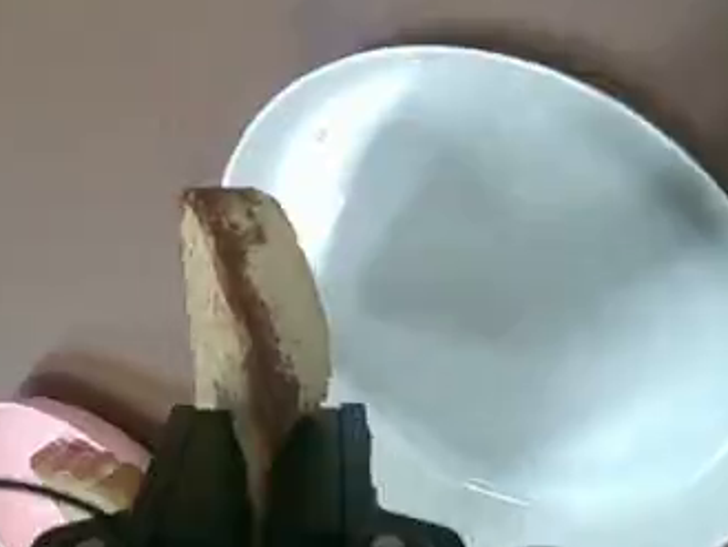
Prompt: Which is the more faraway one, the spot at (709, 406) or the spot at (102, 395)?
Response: The spot at (102, 395).

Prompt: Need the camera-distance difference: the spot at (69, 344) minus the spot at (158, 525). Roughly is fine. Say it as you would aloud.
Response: Three hundred thirteen millimetres.

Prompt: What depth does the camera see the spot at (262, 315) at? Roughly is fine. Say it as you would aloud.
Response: One hundred thirty-nine millimetres.

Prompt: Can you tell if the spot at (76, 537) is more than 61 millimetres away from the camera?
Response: Yep.

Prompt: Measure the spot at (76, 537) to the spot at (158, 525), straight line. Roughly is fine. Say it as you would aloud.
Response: Ten millimetres.

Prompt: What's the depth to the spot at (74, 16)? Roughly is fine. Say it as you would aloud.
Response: Three hundred nine millimetres.

